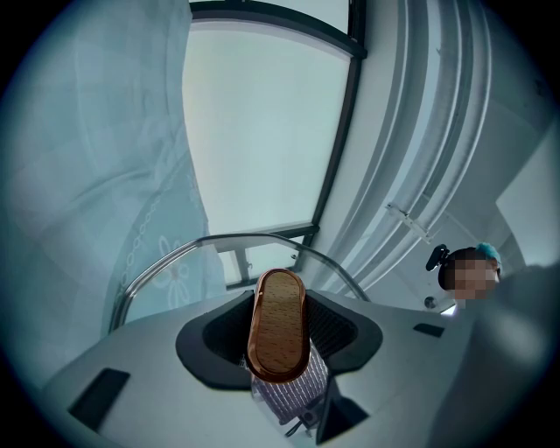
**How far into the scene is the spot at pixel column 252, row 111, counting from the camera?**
Close to 64.4 centimetres.

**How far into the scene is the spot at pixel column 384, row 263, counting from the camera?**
Close to 96.9 centimetres.

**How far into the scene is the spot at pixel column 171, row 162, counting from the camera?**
Close to 26.2 centimetres.

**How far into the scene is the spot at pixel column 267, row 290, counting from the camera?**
Close to 9.6 centimetres.

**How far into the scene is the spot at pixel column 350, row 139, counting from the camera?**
Close to 87.4 centimetres.

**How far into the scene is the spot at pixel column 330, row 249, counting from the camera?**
Close to 136.8 centimetres.

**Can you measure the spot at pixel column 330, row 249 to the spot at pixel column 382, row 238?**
It comes to 54.6 centimetres.

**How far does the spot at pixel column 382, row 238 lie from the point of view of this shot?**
It's about 96.7 centimetres away.

